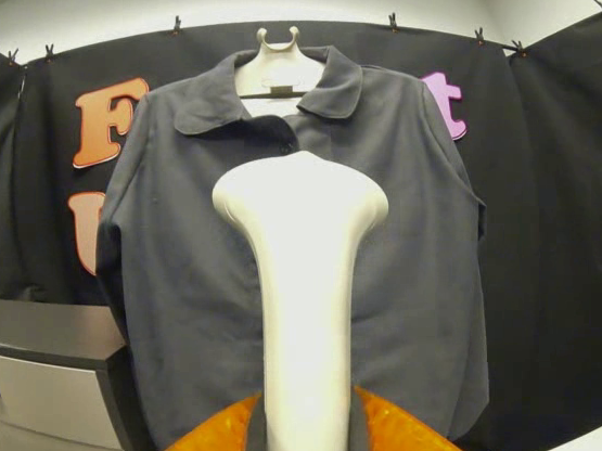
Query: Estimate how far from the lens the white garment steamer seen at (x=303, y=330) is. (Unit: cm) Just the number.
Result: 13.0
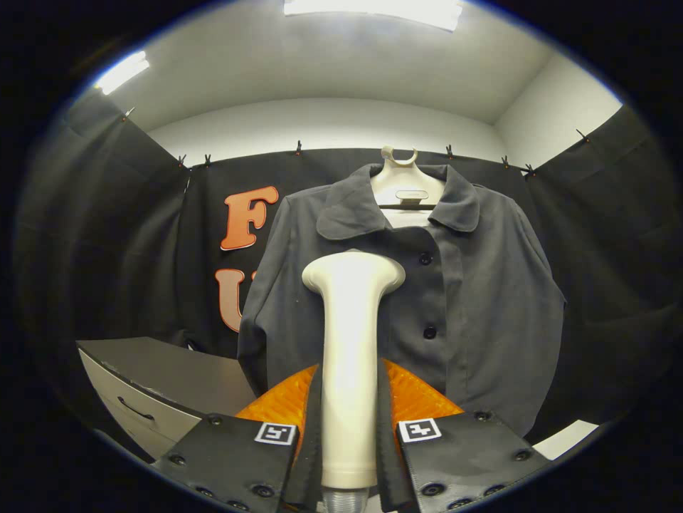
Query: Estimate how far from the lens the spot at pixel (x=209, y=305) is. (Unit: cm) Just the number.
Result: 93.4
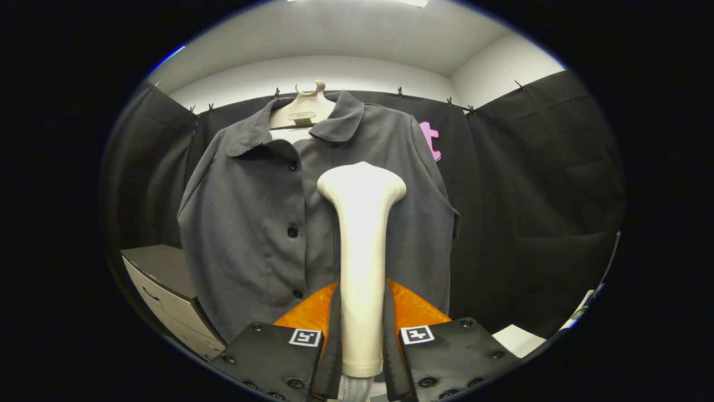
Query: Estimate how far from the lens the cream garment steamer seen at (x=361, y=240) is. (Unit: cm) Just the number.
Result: 13.9
